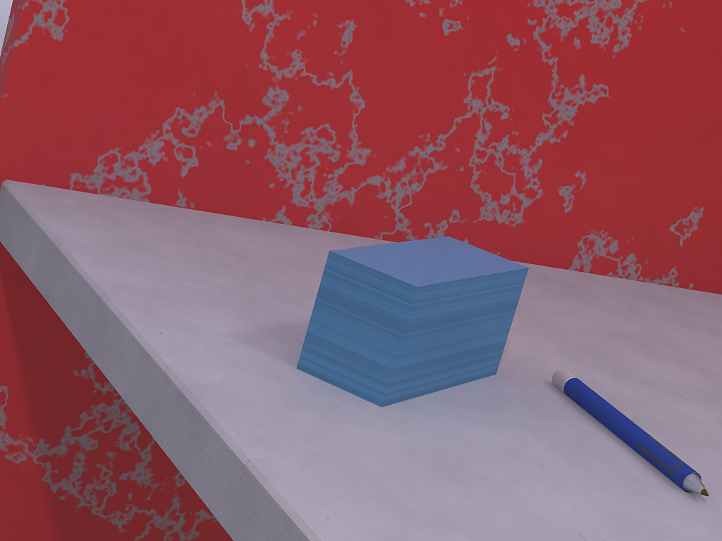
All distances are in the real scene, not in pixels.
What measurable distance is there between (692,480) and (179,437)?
212 millimetres

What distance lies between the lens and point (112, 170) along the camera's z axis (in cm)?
94.5

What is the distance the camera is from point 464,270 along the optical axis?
2.503 feet

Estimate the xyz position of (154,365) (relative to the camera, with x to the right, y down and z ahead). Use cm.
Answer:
(-8.3, 3.8, 70.5)

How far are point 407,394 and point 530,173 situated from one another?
35.0 centimetres

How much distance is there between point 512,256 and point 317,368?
1.180 feet

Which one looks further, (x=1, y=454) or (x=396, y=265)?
(x=1, y=454)

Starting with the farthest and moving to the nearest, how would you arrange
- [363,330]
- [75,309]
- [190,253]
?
1. [190,253]
2. [75,309]
3. [363,330]

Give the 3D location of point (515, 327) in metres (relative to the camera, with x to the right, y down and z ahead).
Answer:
(0.081, 0.030, 0.915)

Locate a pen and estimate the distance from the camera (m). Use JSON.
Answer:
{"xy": [629, 432], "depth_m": 0.760}

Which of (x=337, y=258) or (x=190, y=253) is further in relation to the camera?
(x=190, y=253)

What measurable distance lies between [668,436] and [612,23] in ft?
1.11

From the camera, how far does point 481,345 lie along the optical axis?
789 millimetres

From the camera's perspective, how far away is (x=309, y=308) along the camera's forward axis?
84.0 cm

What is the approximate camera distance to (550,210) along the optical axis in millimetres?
1075

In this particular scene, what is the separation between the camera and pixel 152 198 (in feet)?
3.15

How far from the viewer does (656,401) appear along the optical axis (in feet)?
2.79

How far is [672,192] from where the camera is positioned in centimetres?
111.0
